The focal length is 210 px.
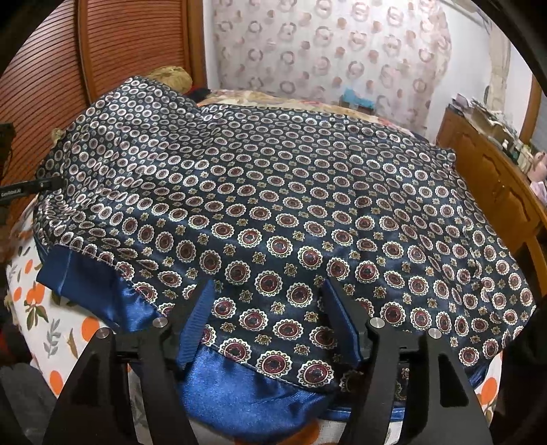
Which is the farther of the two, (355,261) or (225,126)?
(225,126)

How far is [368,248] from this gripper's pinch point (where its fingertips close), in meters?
0.070

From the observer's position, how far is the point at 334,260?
12.7cm

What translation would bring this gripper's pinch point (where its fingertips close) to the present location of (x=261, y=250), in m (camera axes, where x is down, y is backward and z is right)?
(-0.022, -0.005, -0.005)

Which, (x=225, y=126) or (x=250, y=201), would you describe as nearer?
(x=250, y=201)

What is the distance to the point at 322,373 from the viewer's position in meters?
0.086

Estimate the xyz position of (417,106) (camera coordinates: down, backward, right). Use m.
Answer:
(-1.108, -1.339, 1.377)

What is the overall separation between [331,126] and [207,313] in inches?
10.08

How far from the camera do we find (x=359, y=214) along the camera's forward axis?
6.00 inches

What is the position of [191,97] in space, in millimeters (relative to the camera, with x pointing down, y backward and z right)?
(-800, -1070, -472)

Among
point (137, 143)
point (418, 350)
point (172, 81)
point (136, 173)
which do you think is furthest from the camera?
point (172, 81)

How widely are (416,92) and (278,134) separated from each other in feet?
6.562

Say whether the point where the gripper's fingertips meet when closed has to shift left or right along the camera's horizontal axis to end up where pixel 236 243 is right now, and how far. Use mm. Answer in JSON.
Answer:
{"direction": "left", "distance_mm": 22}

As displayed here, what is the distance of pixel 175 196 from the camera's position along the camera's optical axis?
175 mm

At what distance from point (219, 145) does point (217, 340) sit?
0.669 ft

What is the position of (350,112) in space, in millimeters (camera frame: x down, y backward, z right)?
(-725, -1121, 527)

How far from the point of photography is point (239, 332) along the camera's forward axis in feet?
0.334

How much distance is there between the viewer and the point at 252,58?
158.2 cm

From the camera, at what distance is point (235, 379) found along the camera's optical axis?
0.084 meters

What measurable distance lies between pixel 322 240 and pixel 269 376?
0.091 metres

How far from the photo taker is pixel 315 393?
80 mm

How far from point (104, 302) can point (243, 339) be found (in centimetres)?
9.7

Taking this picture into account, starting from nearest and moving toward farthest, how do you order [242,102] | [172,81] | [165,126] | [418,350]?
[418,350], [165,126], [172,81], [242,102]

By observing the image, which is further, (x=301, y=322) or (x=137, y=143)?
(x=137, y=143)

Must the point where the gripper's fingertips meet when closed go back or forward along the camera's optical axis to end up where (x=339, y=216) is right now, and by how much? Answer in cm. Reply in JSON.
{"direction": "forward", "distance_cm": 2.3}

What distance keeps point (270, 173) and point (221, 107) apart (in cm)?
20.0

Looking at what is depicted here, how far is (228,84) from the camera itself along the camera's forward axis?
1.861 m
